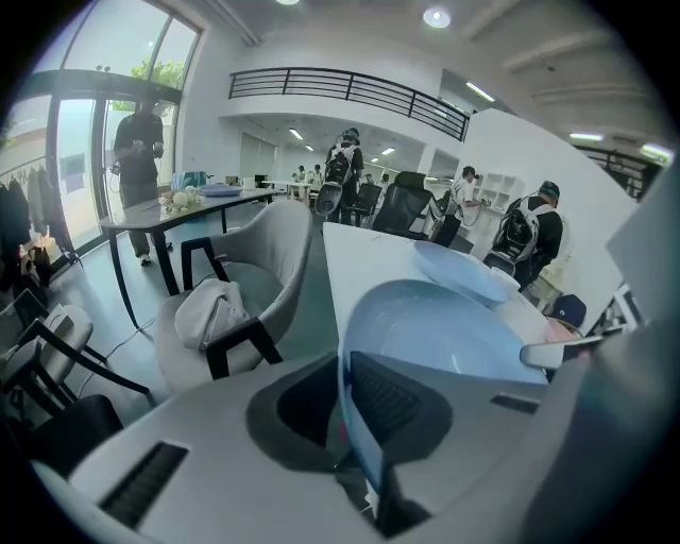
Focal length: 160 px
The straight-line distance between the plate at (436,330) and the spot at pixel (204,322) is 48.2 cm.
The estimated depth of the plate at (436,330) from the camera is 13.6 cm.
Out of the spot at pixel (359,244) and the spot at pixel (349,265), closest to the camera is the spot at pixel (349,265).
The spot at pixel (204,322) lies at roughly 33.0 cm from the camera.
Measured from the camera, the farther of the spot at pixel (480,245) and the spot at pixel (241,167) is the spot at pixel (241,167).
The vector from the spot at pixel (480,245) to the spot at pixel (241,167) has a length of 656.2 cm.
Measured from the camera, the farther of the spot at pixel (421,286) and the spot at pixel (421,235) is the spot at pixel (421,235).
